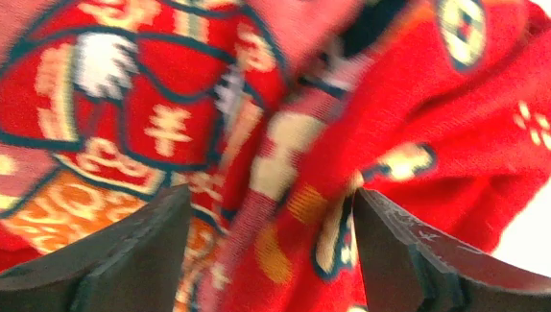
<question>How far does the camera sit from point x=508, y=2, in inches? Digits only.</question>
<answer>6.9</answer>
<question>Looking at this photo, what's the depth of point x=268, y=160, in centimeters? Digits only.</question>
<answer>16.4</answer>
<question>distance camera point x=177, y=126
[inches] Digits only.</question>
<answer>7.2</answer>
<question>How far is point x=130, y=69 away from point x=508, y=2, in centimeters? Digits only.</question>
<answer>16.5</answer>
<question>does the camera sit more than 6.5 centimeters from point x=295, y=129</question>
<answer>yes</answer>
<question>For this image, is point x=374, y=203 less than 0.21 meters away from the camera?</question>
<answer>yes</answer>
